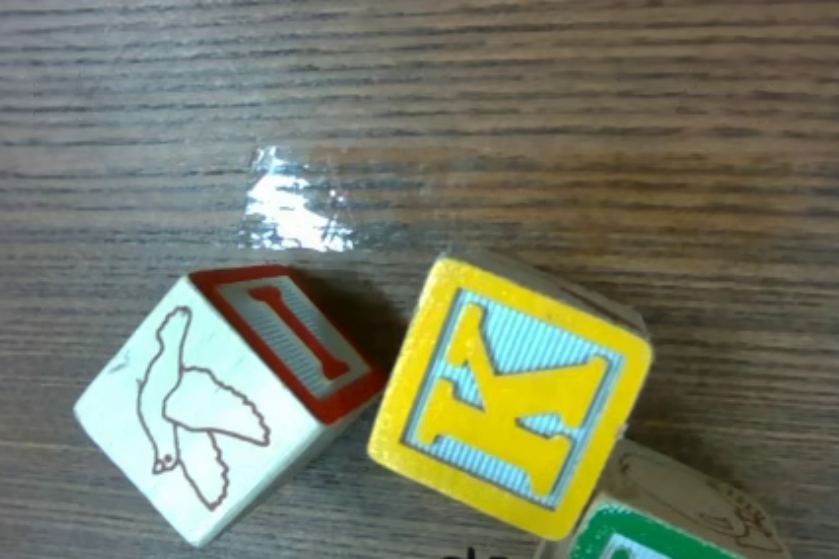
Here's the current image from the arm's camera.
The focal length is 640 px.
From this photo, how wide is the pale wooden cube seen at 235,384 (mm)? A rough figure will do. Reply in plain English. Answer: About 39 mm, judging by the image.
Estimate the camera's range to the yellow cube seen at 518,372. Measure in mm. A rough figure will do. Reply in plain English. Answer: The depth is 80 mm.
